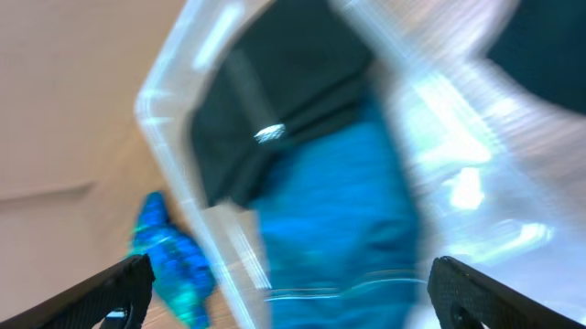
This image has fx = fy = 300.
lateral gap from the gripper to the container at pixel (x=501, y=224) = right: 0.196m
remaining stroke from the gripper tips to the container at pixel (x=501, y=224) = 0.156m
